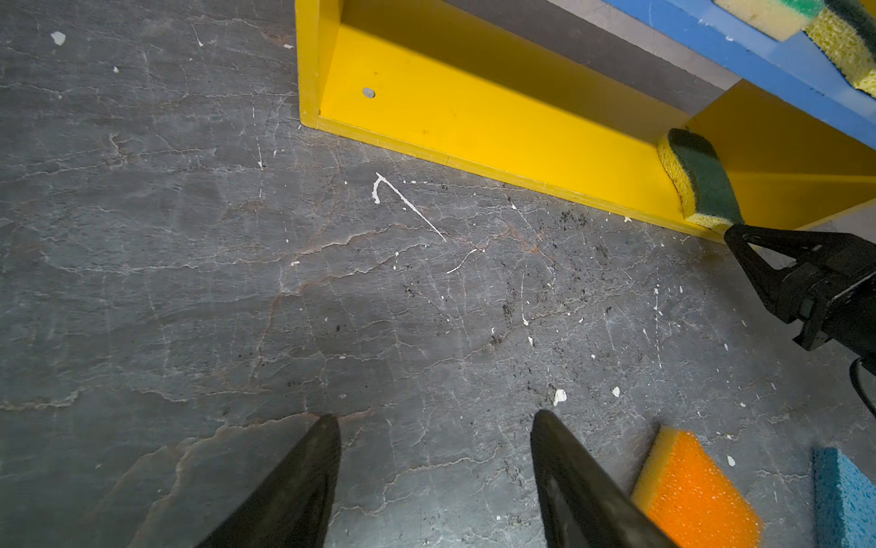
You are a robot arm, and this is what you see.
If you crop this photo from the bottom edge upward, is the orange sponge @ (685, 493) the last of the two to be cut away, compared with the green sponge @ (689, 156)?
No
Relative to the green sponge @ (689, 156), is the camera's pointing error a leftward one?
Yes
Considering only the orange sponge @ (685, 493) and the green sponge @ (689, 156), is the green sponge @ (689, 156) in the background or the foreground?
The background
